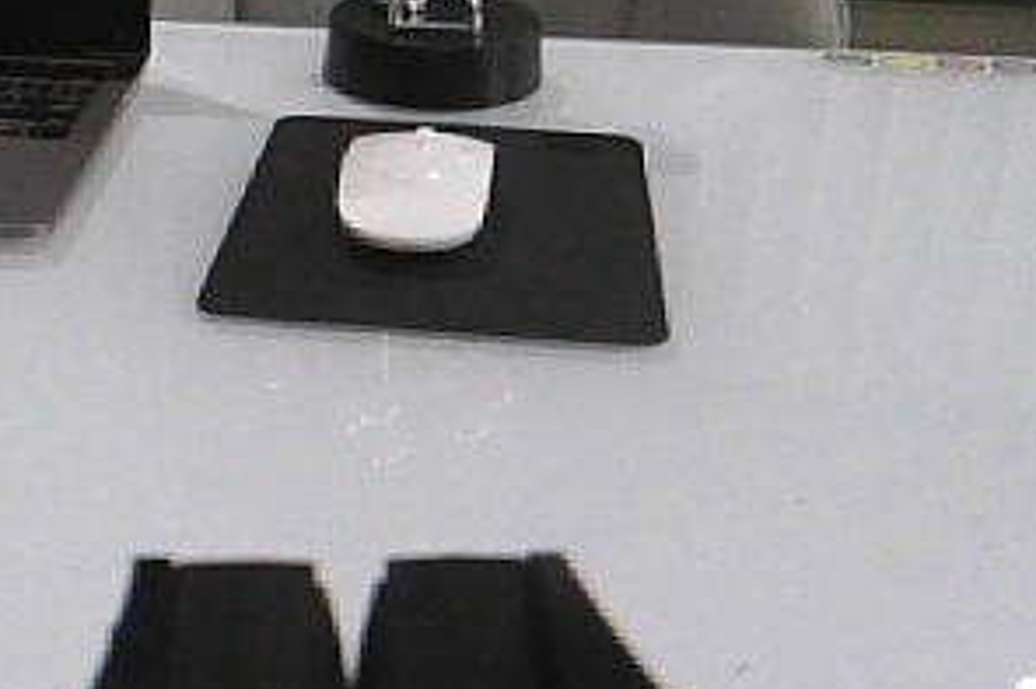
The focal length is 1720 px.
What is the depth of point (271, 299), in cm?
61.2
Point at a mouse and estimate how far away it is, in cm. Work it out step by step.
Pixel: (414, 183)
Endpoints: (342, 181), (488, 197)
Span in pixels = sqrt((488 - 342)**2 + (197 - 181)**2) = 147 px
Real span ~ 5.6 cm
Depth = focal length * real span / span in pixels = 1720 * 5.6 / 147 = 65.5 cm
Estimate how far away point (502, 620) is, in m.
0.109
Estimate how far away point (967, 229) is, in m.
0.701
